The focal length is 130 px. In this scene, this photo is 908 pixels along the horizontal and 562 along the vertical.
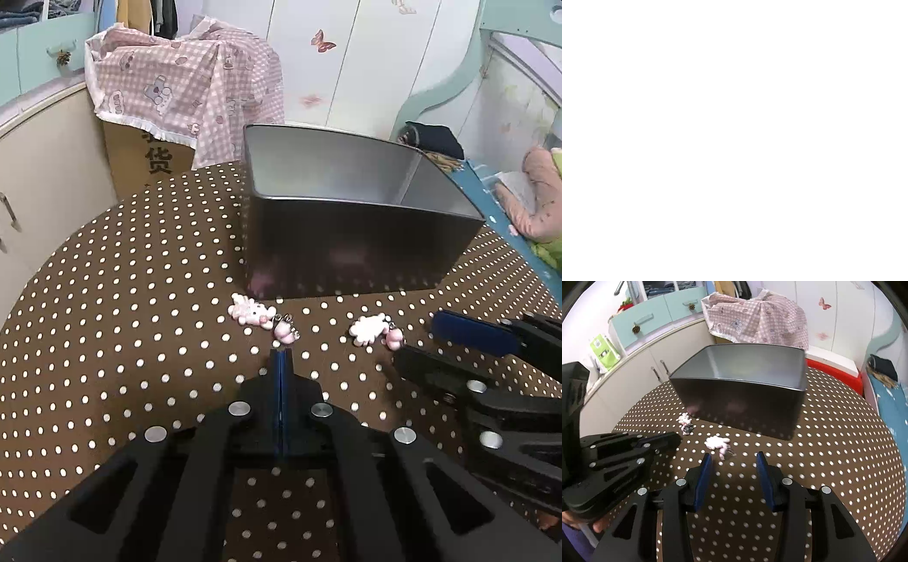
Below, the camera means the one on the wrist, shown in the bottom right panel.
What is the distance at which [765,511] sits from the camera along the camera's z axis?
0.097 m

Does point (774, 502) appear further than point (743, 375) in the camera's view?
No

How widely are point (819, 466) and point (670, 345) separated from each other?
883 millimetres

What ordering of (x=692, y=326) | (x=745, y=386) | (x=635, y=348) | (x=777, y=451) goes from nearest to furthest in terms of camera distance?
(x=745, y=386)
(x=777, y=451)
(x=635, y=348)
(x=692, y=326)

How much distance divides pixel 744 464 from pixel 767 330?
2.375 ft

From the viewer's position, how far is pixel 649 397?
0.820 ft

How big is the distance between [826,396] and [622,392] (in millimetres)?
835

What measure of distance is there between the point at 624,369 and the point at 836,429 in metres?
0.843

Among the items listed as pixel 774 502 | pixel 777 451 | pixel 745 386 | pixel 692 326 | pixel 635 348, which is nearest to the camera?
pixel 774 502

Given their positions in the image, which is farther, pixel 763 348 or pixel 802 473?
pixel 763 348

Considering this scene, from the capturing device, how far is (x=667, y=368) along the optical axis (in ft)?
2.300

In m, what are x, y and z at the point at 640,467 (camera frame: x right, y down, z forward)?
(-0.073, 0.033, 0.083)

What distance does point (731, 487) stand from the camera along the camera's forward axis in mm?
117

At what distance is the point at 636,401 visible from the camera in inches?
24.33

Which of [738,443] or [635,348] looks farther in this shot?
[635,348]

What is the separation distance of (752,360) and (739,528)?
16.0cm

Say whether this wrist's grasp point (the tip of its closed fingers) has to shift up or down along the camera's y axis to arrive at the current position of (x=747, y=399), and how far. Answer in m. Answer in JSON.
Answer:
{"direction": "up", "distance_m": 0.058}

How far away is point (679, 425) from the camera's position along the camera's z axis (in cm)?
17.8

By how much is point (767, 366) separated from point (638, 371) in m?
0.752

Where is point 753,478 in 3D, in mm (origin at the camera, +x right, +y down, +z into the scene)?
(20, 51, 119)

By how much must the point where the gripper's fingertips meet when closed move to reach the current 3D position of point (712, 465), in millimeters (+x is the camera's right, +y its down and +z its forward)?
(-21, 6, 5)

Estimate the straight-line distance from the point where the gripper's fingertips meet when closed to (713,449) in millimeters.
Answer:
27

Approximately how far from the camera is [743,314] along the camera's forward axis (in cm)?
55.9

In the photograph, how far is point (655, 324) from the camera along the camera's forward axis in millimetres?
559

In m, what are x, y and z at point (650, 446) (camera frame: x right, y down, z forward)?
(-0.081, 0.021, 0.113)

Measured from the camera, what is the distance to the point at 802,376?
9.5 cm

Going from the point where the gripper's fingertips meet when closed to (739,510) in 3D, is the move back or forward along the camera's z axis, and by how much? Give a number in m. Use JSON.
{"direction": "back", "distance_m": 0.027}
